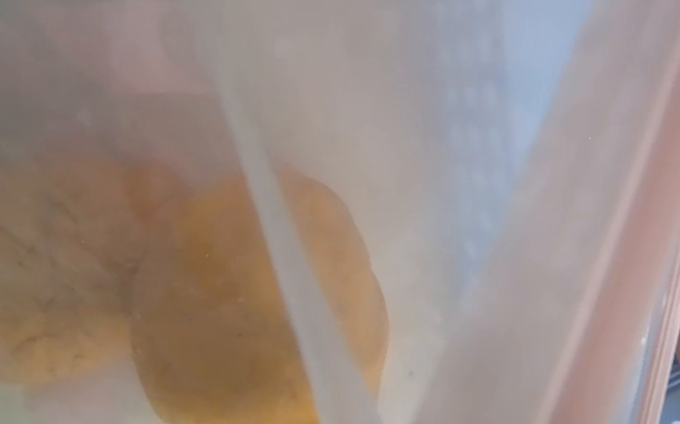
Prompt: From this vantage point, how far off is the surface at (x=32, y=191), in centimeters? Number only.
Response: 17.6

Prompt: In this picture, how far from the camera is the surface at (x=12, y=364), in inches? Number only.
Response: 7.1

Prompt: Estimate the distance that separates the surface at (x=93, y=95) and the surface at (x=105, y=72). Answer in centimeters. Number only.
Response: 0.8

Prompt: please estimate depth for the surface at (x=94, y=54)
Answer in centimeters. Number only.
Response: 18.0

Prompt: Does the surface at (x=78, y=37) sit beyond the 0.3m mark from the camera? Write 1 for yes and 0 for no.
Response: 0

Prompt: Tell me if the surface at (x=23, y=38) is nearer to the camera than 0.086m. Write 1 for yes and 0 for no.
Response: 0

